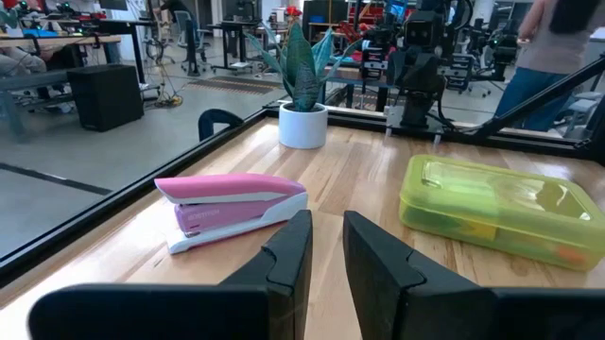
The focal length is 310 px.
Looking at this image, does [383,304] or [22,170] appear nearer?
[383,304]

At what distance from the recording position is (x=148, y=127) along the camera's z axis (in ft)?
10.03

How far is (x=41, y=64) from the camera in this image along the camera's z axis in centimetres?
294.0

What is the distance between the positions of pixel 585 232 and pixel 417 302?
1.196 feet

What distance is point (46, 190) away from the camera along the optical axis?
1.96 meters

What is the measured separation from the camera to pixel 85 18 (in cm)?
322.1

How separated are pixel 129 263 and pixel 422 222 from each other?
327 mm

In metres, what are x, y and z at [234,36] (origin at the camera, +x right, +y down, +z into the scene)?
(-1.104, -2.162, 4.827)

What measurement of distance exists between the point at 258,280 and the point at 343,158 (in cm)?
52.3

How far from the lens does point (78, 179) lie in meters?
2.07

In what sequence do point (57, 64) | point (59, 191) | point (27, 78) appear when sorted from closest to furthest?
point (59, 191), point (27, 78), point (57, 64)

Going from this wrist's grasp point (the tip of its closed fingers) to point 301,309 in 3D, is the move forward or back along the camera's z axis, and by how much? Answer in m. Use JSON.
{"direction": "back", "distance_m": 0.044}

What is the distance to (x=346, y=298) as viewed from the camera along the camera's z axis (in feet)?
0.92

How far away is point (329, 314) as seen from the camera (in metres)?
0.27

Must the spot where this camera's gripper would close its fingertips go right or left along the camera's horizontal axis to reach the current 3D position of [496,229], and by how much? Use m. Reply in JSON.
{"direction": "right", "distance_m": 0.202}

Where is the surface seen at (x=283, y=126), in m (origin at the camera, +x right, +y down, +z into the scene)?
(-0.043, -0.092, 0.607)

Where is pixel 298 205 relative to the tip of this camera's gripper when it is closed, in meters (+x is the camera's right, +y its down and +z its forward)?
(-0.018, 0.021, 0.267)

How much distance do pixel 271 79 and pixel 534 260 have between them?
15.578ft

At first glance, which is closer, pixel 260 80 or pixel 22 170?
pixel 22 170

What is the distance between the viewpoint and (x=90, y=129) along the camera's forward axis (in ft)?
9.65

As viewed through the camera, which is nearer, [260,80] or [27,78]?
[27,78]

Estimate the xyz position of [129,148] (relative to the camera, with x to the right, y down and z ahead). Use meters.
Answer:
(-1.482, -0.204, 2.582)

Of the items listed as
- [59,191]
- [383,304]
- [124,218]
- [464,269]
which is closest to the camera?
[383,304]

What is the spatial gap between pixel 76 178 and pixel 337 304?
2.44 metres

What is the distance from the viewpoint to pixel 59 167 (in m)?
2.22

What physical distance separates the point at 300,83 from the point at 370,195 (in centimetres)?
24.0

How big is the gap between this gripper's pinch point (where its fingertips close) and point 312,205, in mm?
314
